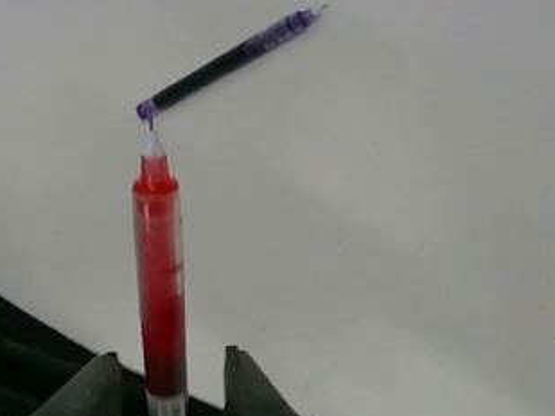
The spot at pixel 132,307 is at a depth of 0.371 meters.
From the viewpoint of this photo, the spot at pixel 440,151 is 0.307 meters away.
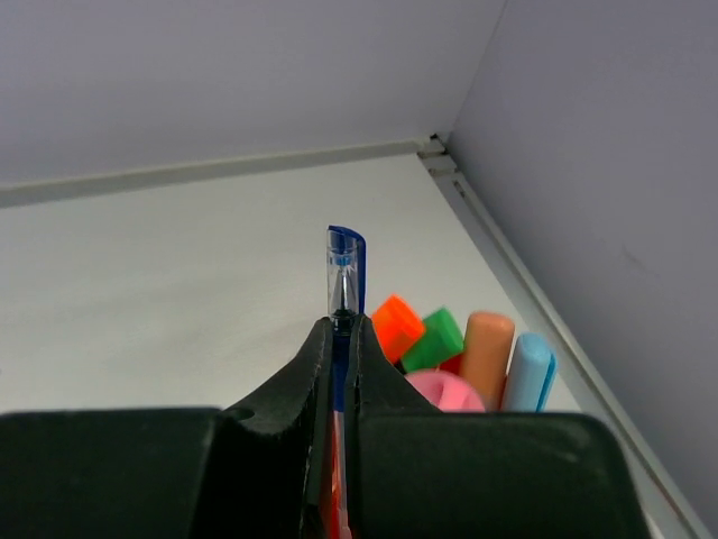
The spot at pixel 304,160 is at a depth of 0.460 meters.
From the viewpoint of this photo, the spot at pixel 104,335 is 0.308 meters away.
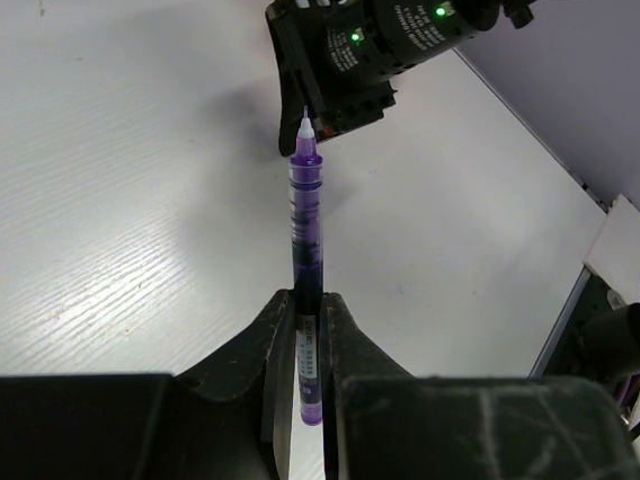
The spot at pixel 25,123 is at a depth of 0.311 meters.
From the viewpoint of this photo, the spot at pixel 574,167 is 0.645 meters away.
